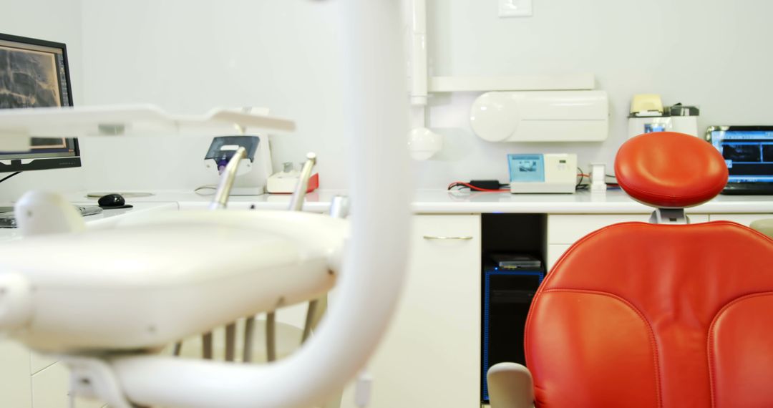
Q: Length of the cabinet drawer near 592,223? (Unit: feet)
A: 1.6 ft
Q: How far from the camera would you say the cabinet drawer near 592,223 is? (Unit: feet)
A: 10.3 ft
